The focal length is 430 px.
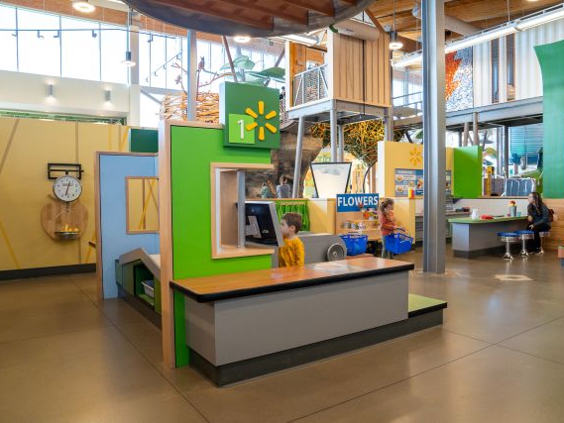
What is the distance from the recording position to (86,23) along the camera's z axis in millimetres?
17494

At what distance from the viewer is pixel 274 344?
3.50 m

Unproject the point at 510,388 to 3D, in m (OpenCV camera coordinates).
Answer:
(1.70, 1.32, 3.21)

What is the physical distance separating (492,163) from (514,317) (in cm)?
1884

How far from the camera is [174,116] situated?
46.0 ft

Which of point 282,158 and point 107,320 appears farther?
point 282,158

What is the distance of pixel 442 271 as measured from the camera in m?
7.85

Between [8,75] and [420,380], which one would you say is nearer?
[420,380]

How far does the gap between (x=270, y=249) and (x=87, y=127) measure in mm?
6320

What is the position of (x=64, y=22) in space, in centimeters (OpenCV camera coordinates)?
(-848, -739, 1695)

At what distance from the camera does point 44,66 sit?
15518mm

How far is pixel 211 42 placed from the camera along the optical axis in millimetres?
20426

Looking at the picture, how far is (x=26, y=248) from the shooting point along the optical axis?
8225 mm

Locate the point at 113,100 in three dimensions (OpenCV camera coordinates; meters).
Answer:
(-6.23, -4.11, 16.05)

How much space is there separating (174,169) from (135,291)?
2.81 metres

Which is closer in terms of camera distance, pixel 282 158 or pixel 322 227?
pixel 322 227

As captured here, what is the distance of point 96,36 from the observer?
16.7 m

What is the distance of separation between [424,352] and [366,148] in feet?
50.4

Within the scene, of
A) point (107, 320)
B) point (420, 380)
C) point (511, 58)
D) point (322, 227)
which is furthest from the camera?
point (511, 58)

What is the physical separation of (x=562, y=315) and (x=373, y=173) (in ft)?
54.6

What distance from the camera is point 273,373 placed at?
11.6 ft

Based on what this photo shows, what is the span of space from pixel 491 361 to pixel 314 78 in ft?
37.9

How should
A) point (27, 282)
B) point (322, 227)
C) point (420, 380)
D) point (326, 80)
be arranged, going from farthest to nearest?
point (326, 80) > point (322, 227) > point (27, 282) > point (420, 380)
